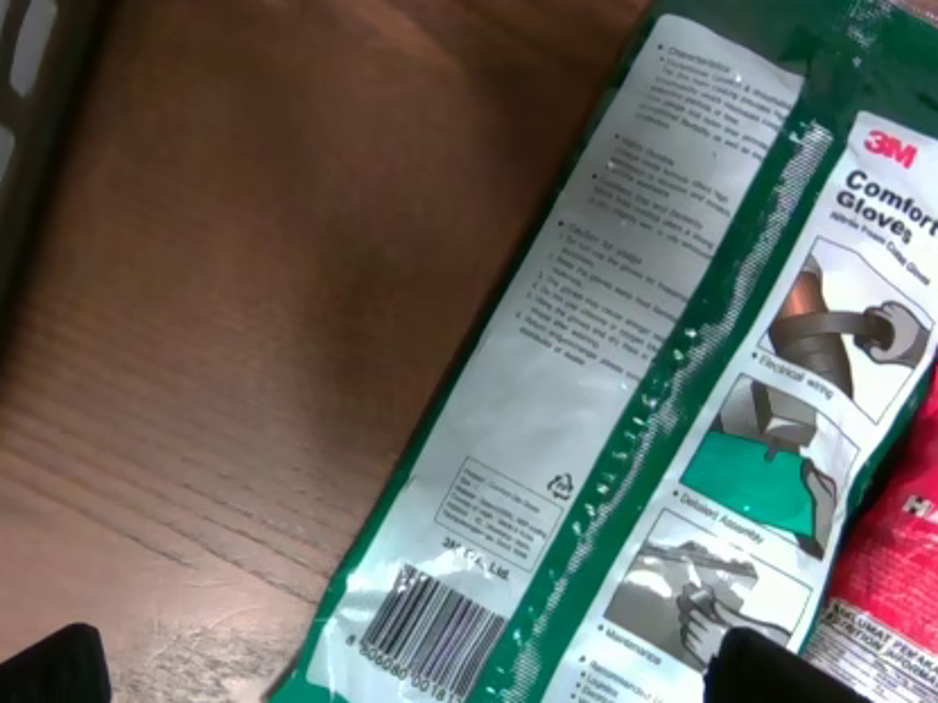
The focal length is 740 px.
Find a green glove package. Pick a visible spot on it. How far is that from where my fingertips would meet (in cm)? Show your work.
Where the fingertips would meet: at (394, 668), depth: about 9.5 cm
Green glove package: at (812, 168), depth: about 22.6 cm
Ahead = object depth - fingertip depth = 22.6 - 9.5 = 13.1 cm
Right of the fingertips: about 12.8 cm
Down from the fingertips: about -10.9 cm
Straight-line distance = sqrt(ahead^2 + right^2 + down^2) = sqrt(13.1^2 + 12.8^2 + (-10.9)^2) = 21.3 cm
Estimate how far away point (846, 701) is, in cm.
7.2
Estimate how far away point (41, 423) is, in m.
0.235
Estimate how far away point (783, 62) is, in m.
0.233
